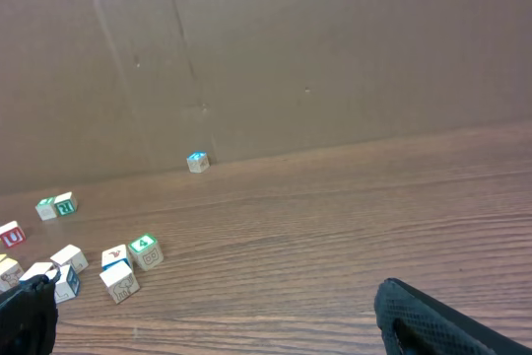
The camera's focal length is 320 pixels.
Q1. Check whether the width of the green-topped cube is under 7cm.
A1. Yep

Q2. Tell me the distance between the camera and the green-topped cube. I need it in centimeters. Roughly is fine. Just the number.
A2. 38

